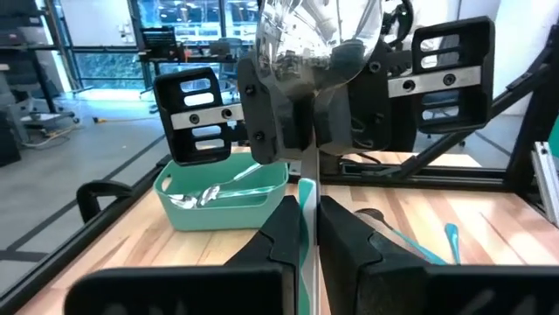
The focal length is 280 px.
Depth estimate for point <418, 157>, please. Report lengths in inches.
21 inches.
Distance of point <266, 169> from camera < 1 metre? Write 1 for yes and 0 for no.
1
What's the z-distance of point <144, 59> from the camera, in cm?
369 centimetres.
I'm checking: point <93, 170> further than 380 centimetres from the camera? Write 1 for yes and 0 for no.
0
